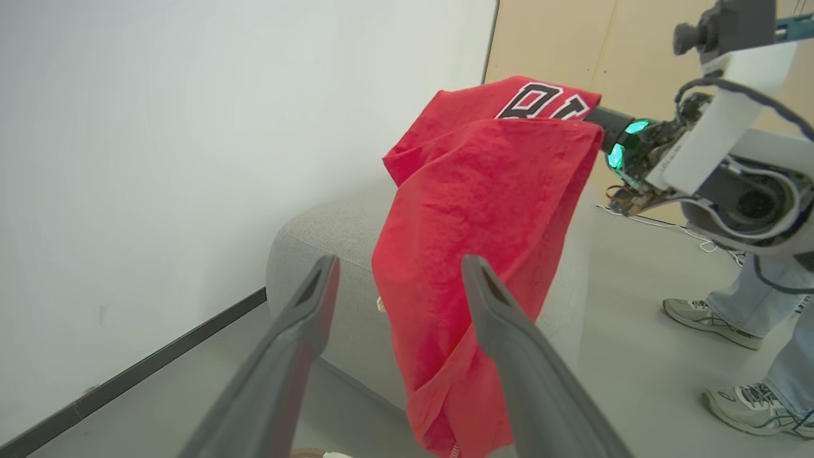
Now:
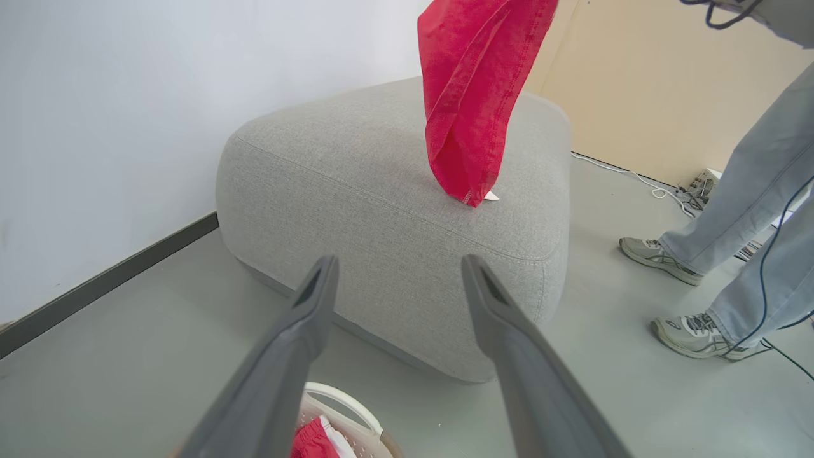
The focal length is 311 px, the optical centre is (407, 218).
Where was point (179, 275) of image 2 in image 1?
[232, 345]
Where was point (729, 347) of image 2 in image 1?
[796, 422]
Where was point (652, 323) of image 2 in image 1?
[703, 395]
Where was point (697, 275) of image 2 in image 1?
[755, 337]
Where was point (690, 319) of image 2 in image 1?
[746, 390]
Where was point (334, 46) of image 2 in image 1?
[367, 139]
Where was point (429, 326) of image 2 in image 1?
hidden
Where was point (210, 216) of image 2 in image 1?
[260, 291]
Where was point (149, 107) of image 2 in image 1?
[218, 207]
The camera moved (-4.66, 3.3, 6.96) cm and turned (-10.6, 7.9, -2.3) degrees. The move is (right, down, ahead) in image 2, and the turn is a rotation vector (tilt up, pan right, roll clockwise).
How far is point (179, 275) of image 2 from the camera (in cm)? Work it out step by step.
In image 1: (232, 345)
Lens distortion: small
With the camera's turn undone = (232, 345) rotated by (10.6, -7.9, 2.3) degrees = (179, 282)
Parallax in y = 282 − 275 = 7 px, too small to triangulate
Depth ≈ 62.9 cm
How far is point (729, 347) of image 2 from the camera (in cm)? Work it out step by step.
In image 1: (796, 422)
Lens distortion: too large to triangulate
Depth ≈ 69.6 cm
